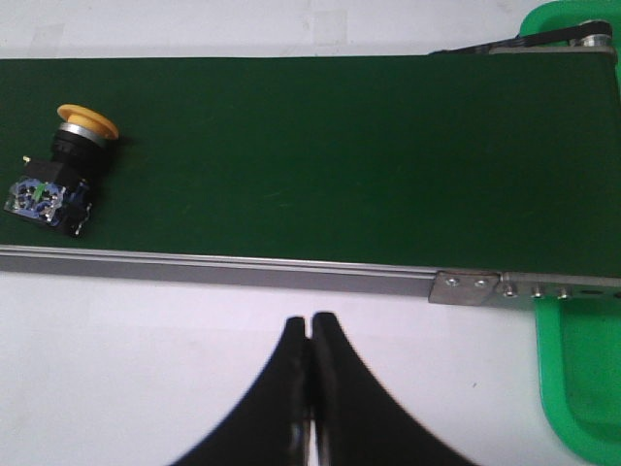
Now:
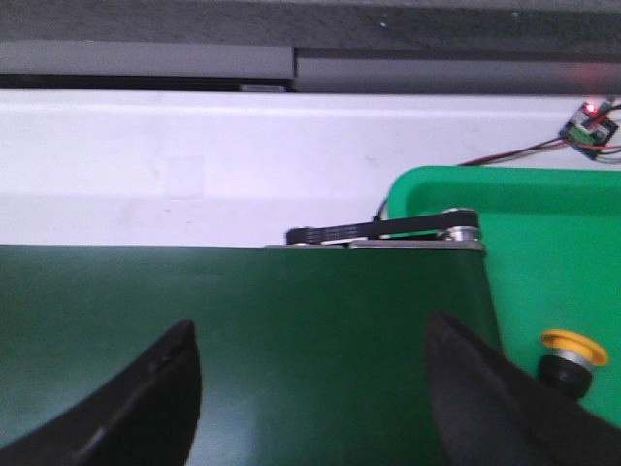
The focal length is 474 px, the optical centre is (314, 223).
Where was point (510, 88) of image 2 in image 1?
out of view
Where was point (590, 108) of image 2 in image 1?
out of view
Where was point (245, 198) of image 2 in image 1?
[384, 43]
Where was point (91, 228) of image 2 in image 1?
hidden
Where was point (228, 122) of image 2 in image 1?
out of view
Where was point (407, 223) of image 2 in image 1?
[542, 37]
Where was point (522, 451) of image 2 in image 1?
on the gripper
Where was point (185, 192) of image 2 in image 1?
[331, 40]
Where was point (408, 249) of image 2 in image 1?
[544, 54]
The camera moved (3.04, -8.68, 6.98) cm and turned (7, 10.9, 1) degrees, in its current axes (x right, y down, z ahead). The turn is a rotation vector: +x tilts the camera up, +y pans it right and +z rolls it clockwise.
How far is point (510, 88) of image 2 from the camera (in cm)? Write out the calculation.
In image 1: out of view, so can't triangulate
Depth ≈ 43.3 cm
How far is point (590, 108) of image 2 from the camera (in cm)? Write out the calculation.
In image 1: out of view, so can't triangulate
Depth ≈ 42.1 cm
